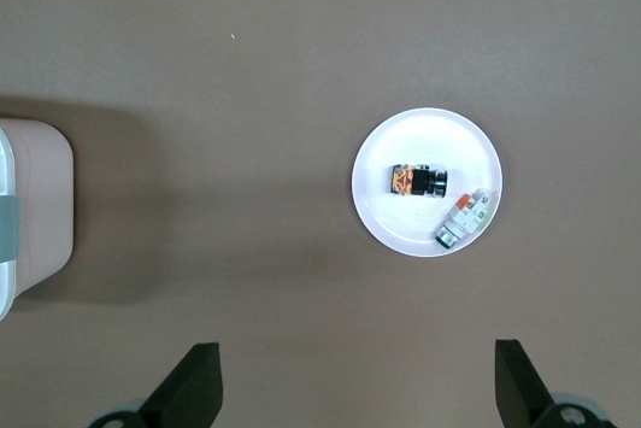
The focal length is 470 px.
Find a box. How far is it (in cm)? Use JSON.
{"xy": [30, 214], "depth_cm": 49.2}
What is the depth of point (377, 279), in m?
0.606
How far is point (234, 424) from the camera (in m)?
0.632
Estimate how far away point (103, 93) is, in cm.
57.6
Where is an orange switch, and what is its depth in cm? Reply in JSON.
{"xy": [418, 180], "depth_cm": 56.2}
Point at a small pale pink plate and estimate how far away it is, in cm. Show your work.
Location: (409, 138)
Edge pixels: (351, 175), (501, 190)
Span in pixels = √((501 - 351)² + (190 - 175)²) = 151 px
Physical span ≈ 18.6 cm
Distance = focal length · physical span / span in pixels = 470 · 18.6 / 151 = 57.9 cm
